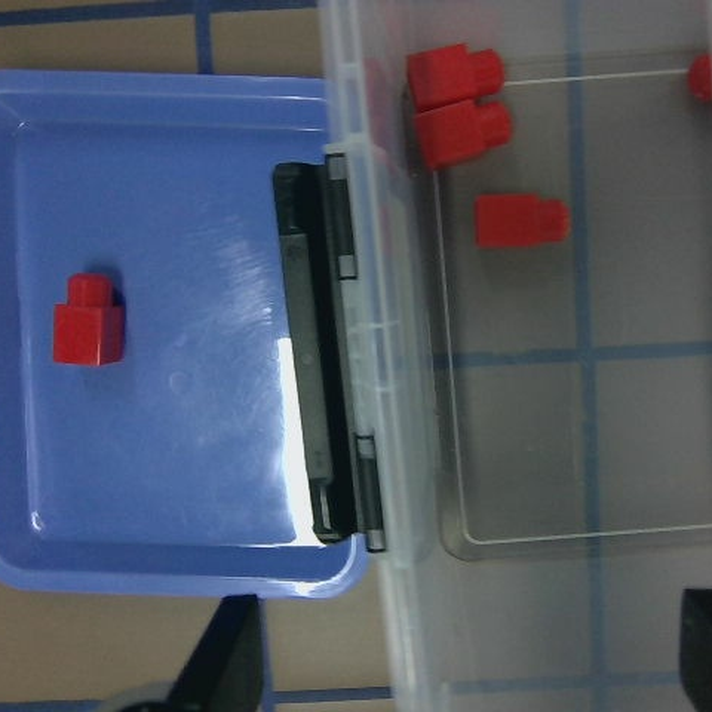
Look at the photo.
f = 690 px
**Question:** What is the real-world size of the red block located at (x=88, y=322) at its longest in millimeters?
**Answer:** 58

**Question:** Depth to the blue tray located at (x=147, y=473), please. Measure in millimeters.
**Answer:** 475

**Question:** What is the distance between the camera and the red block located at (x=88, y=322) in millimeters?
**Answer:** 430

